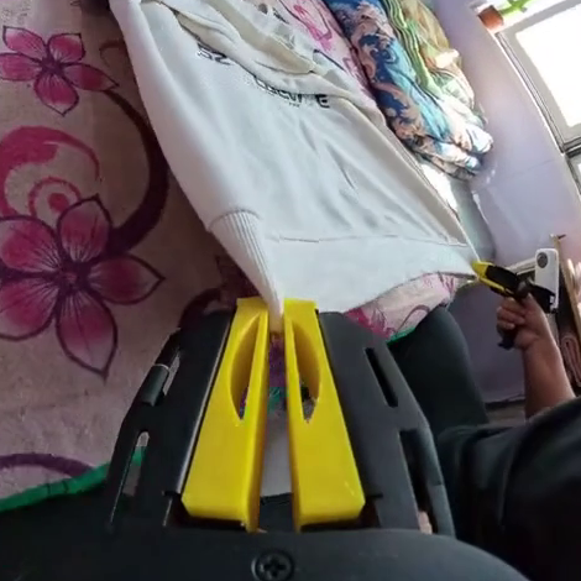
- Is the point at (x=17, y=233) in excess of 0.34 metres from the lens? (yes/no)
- No
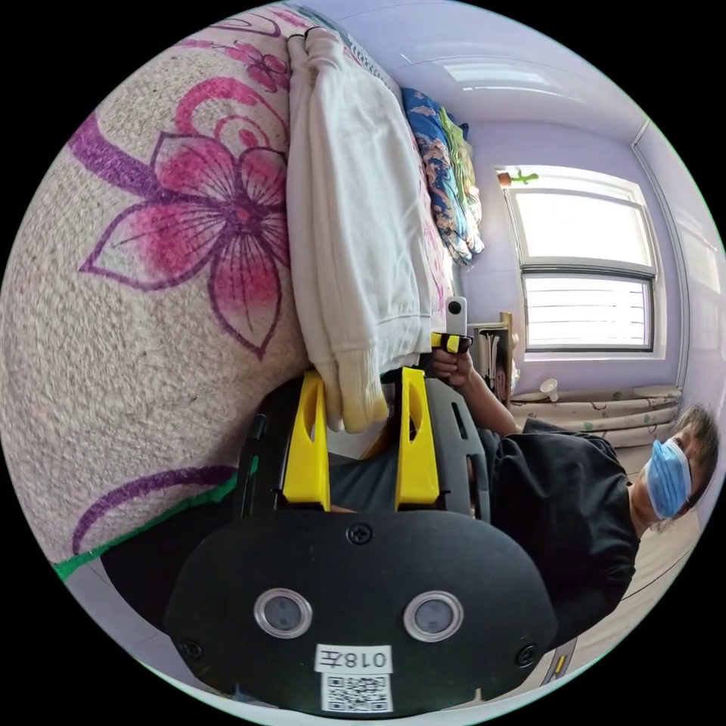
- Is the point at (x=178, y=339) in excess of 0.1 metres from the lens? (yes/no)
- No
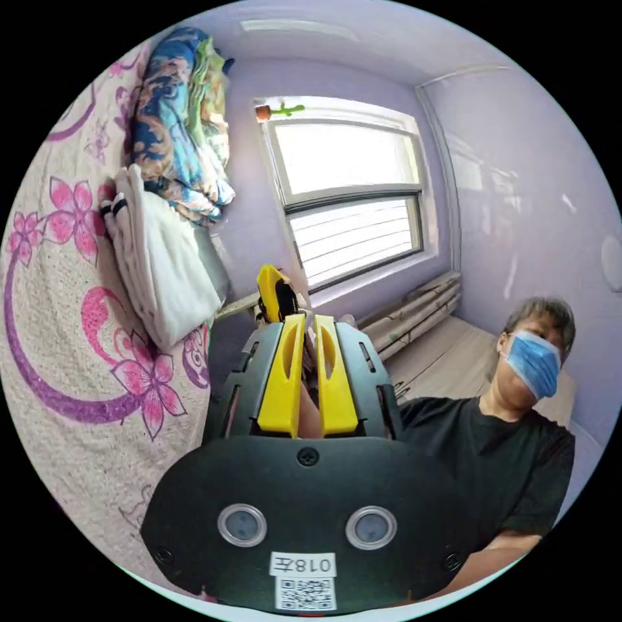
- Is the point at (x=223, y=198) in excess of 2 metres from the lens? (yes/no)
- No
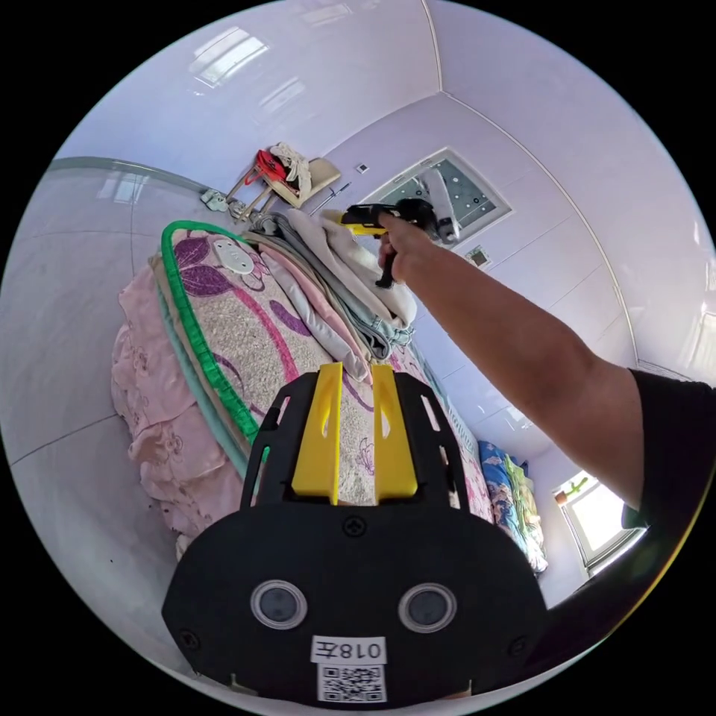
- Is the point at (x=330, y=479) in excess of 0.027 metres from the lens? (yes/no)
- Yes
